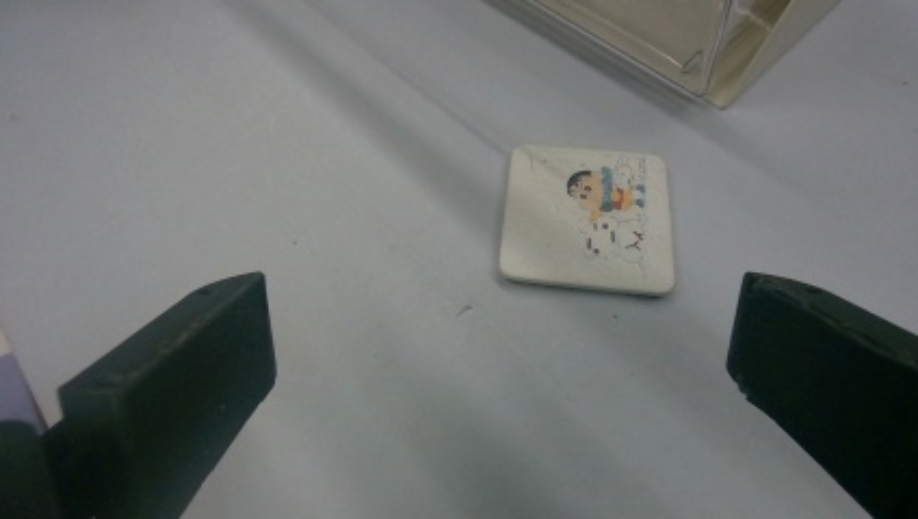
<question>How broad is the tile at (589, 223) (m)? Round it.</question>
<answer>0.06 m</answer>
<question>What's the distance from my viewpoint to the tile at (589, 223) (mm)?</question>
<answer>165 mm</answer>
